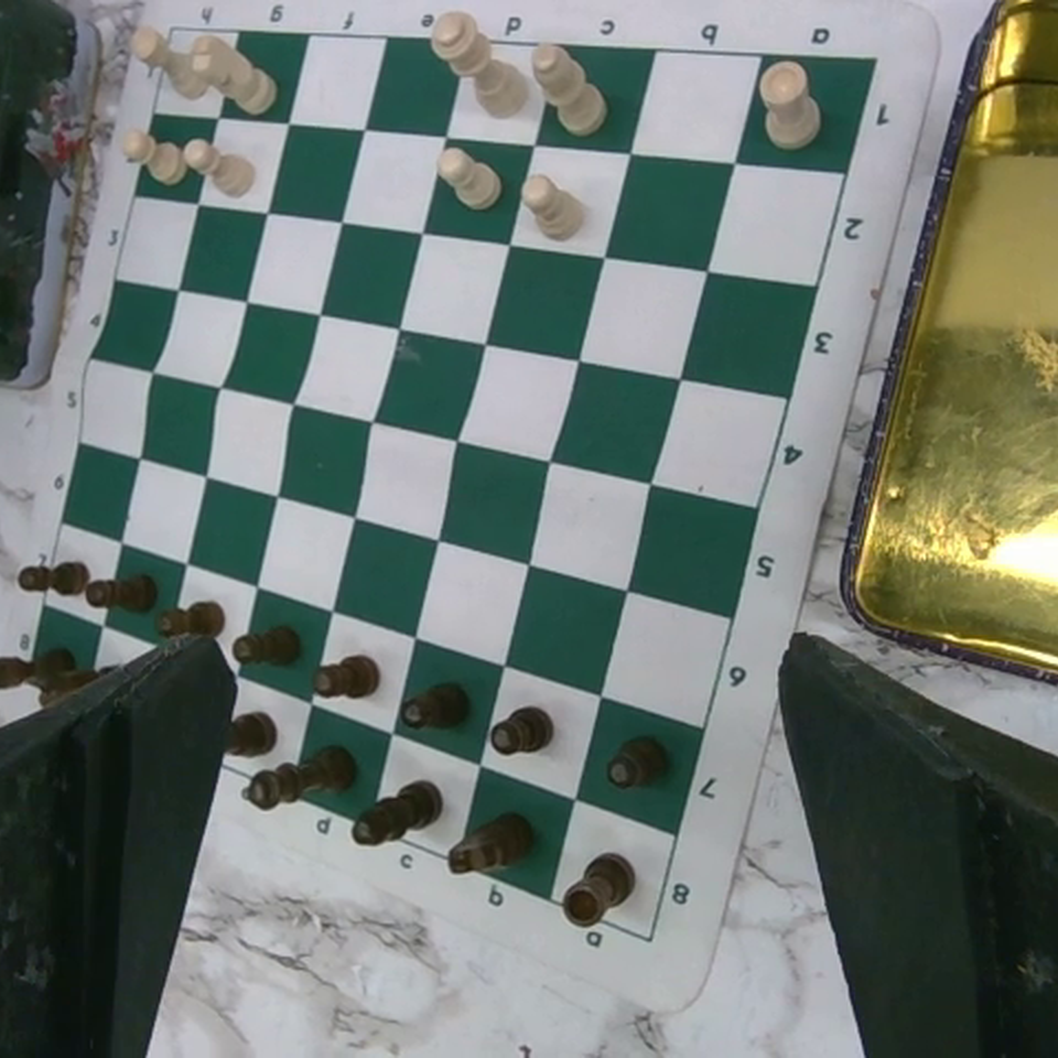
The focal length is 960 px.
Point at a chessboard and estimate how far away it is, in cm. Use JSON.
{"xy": [448, 435], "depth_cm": 35.4}
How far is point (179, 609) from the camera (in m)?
0.40
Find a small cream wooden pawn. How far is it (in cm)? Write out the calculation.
Pixel: (468, 175)
Endpoints: (442, 152), (492, 202)
Size in the image = √((492 - 442)² + (202 - 152)²) = 71 px
Actual size ≈ 2.5 cm
Depth = focal length · actual size / size in the image = 960 · 2.5 / 71 = 33.8 cm
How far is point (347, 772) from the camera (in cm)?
36.1
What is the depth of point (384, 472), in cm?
36.3
